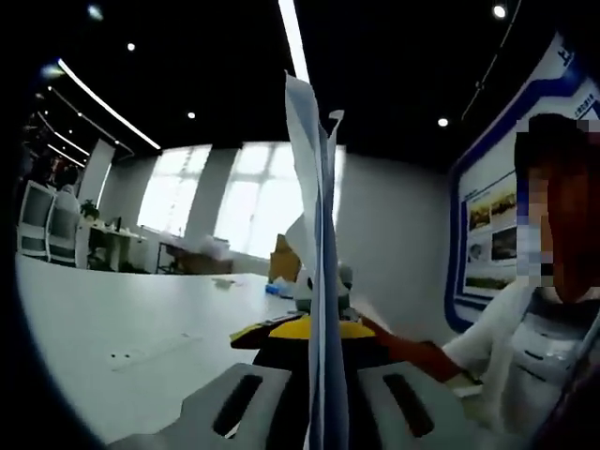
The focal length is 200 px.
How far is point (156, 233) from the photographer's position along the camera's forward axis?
269.1cm

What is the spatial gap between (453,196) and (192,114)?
3784 millimetres

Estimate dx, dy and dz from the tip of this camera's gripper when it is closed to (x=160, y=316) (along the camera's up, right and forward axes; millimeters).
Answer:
(-210, -448, 260)

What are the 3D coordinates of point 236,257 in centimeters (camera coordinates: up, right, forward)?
(-44.7, -113.8, 258.3)

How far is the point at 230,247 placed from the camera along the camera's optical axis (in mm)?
2619

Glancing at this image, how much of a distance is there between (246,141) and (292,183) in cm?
121.9

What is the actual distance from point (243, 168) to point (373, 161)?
201.0cm

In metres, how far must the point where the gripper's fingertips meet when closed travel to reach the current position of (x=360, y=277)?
2.382

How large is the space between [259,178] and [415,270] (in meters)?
2.557

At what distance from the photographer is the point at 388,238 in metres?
2.427

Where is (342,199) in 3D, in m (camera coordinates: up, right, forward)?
(0.352, 0.332, 2.628)

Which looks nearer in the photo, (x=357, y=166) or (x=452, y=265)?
(x=452, y=265)

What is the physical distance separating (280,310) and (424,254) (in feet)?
6.983

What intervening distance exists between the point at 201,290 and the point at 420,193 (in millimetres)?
2718

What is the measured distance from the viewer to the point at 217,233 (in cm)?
268.2

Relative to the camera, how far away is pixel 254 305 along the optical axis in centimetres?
83.3

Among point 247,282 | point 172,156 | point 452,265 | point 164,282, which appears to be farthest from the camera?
point 172,156

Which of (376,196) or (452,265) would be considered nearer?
(452,265)

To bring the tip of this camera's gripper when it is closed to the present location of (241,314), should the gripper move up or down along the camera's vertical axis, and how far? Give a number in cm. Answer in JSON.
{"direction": "down", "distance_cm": 28.6}

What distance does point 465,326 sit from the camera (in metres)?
1.393

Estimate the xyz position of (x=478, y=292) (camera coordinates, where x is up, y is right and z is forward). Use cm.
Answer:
(-64.2, 155.0, 135.4)

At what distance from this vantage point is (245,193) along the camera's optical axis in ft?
9.184

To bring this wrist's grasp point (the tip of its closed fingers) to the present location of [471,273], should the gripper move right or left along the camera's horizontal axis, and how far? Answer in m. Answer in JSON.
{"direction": "right", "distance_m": 1.602}

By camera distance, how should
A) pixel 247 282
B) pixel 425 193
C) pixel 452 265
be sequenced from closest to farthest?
pixel 247 282 < pixel 452 265 < pixel 425 193

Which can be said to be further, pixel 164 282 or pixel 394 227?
pixel 394 227

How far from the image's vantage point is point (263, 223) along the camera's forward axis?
2668 millimetres

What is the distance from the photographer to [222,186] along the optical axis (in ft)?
9.280
